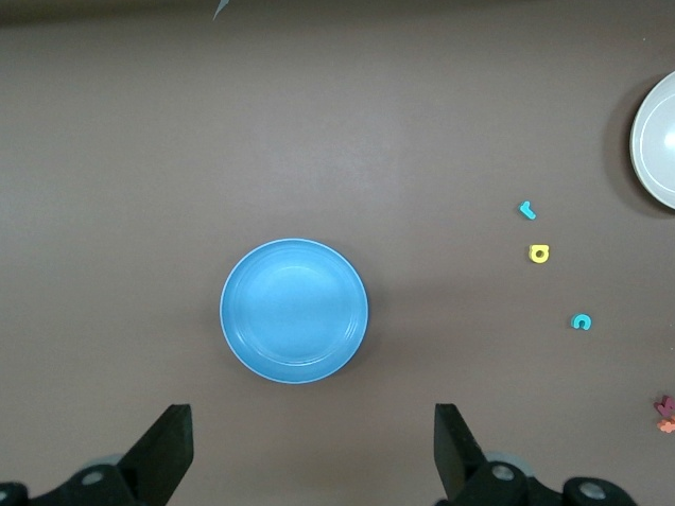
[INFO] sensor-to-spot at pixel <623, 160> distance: 56.0 centimetres
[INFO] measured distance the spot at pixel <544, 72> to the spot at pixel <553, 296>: 30.7 centimetres
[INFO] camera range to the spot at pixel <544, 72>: 55.1 centimetres
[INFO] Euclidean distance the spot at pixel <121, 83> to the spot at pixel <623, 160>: 69.1 centimetres
